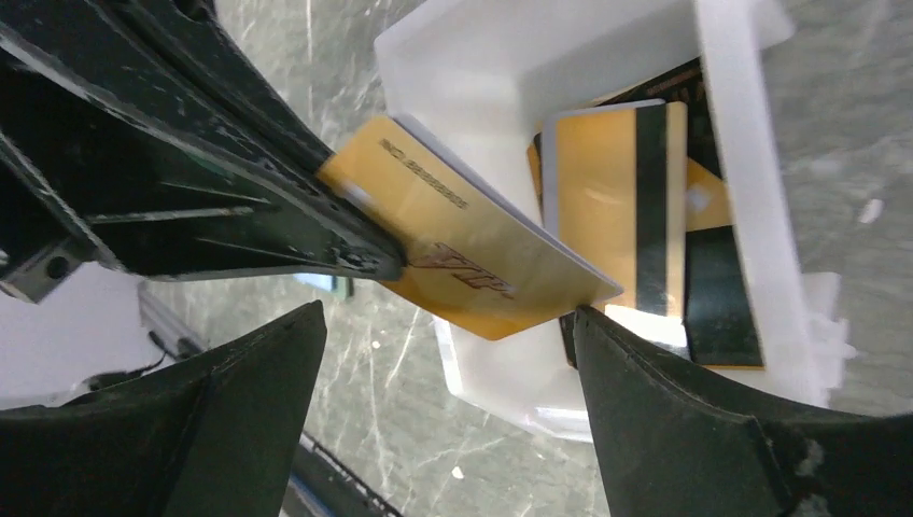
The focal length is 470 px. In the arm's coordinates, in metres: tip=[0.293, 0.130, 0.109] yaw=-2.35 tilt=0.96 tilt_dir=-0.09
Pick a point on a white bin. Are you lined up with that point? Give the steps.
White bin: pixel (492, 64)
Spot straight below the gripper: (446, 315)
Offset right in the picture ≈ -0.031 m, ignoring height (the point only appears right of the landing spot because of the viewpoint)
Offset up in the picture ≈ 0.090 m
Picture right, in the arm's axes = (cos(yaw), sin(yaw)) = (cos(-2.35), sin(-2.35)) = (-0.703, -0.711)
Picture up, in the arm's axes = (-sin(yaw), cos(yaw)) = (0.711, -0.703)
Move = offset right · picture right + offset up · picture up = -0.031 · (-0.703, -0.711) + 0.090 · (0.711, -0.703) = (0.086, -0.041) m
Target = tip + move = (0.293, 0.130) + (0.086, -0.041) = (0.379, 0.089) m
Length of the move = √(0.086² + (-0.041)²) = 0.095 m
Lined up (within 0.02 m)? 0.095 ≥ 0.02, so no
